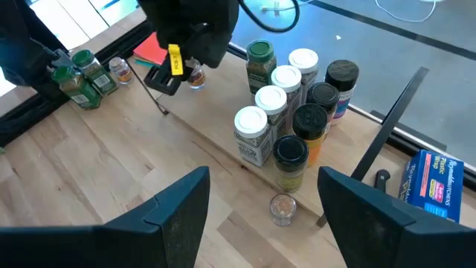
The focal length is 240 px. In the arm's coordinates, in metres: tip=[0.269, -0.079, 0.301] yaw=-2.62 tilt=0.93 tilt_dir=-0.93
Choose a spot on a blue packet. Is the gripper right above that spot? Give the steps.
Blue packet: pixel (439, 182)
Where the gripper would land: (278, 252)
Gap right in the picture ≈ 0.237 m
Gap up in the picture ≈ 0.083 m
Picture right, in the arm's axes = (cos(yaw), sin(yaw)) = (cos(-2.62), sin(-2.62)) = (-0.867, -0.498)
Picture up, in the arm's axes = (-sin(yaw), cos(yaw)) = (0.498, -0.867)
Move = gap right * picture right + gap up * picture up = 0.237 * (-0.867, -0.498) + 0.083 * (0.498, -0.867) = (-0.164, -0.190) m
Target = tip + move = (0.269, -0.079) + (-0.164, -0.190) = (0.105, -0.269) m
Distance to move = sqrt((-0.164)^2 + (-0.190)^2) = 0.251 m
Lined up (within 0.02 m)? 0.251 >= 0.02, so no
